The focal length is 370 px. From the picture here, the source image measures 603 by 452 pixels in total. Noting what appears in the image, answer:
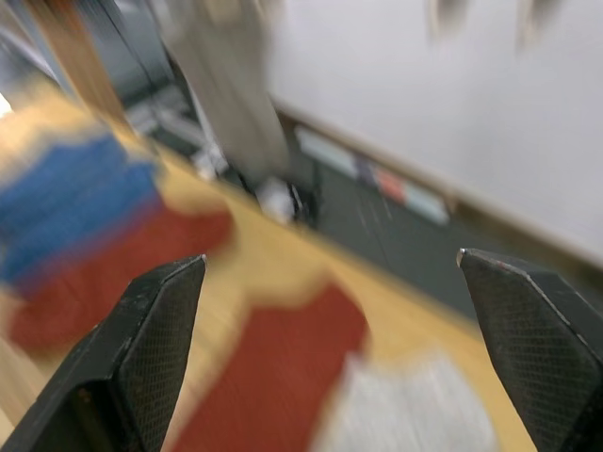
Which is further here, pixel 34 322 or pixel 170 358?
pixel 34 322

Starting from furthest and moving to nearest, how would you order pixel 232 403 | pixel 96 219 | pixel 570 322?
pixel 96 219
pixel 232 403
pixel 570 322

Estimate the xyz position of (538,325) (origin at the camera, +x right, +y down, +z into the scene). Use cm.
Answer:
(4.5, 2.0, 7.0)

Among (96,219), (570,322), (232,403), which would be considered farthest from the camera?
(96,219)

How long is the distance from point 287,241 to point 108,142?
0.896ft

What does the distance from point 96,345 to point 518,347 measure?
0.082m

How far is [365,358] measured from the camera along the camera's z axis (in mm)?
274

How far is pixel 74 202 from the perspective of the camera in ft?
1.243

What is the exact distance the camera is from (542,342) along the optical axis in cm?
6.9

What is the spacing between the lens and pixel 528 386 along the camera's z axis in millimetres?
73

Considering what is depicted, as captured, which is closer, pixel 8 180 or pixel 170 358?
pixel 170 358

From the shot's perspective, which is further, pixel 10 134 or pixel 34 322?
pixel 10 134

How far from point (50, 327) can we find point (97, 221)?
11.6 cm

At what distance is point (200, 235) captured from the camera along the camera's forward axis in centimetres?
34.7

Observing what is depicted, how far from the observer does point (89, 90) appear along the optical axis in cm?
50.8

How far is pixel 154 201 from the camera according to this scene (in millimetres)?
379

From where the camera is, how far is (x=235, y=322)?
30.3cm

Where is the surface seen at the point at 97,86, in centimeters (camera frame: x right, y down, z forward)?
(-29.0, -19.3, 51.3)

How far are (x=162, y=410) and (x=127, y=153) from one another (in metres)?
0.425

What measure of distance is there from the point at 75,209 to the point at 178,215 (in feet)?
0.360

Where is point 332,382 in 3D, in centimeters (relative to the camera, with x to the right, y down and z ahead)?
(2.1, 11.6, 26.6)

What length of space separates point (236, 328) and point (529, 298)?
25.7 centimetres

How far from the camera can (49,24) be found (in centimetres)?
44.4
